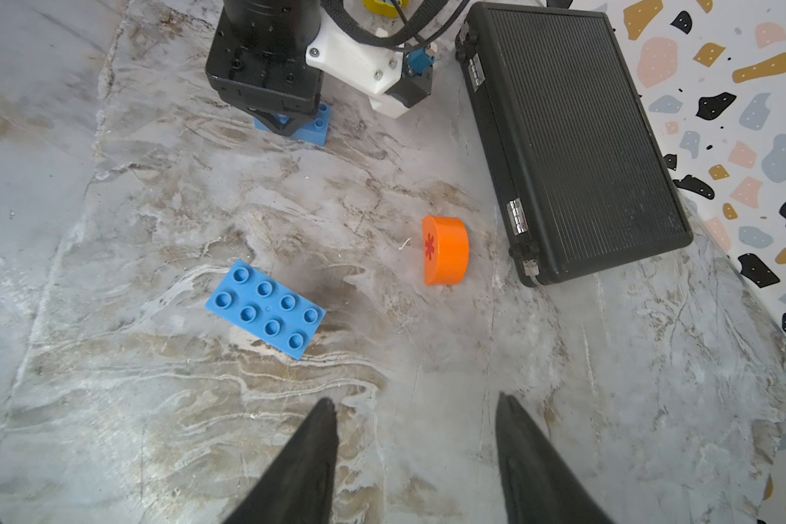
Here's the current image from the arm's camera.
Q: How far is the blue brick at (249, 301) from the end of the gripper fingers?
A: 15.3 cm
Q: how far in front of the tool tip is the black ribbed case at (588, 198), along the approach
A: 25.7 cm
Q: Left or right: which way must the jaws travel to line up with the black ribbed case?
A: Right
